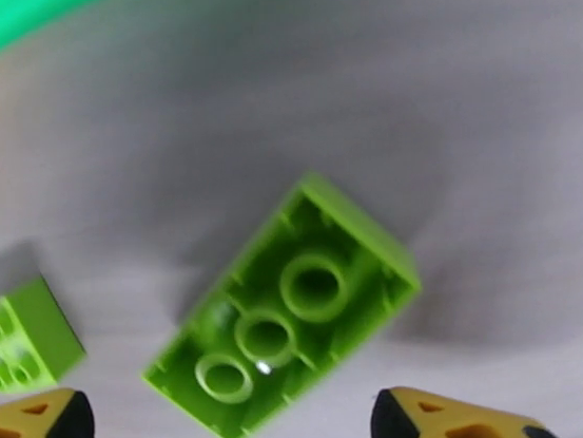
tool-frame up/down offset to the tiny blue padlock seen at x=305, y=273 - Not in view.
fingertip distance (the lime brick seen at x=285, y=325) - 2.3 cm.
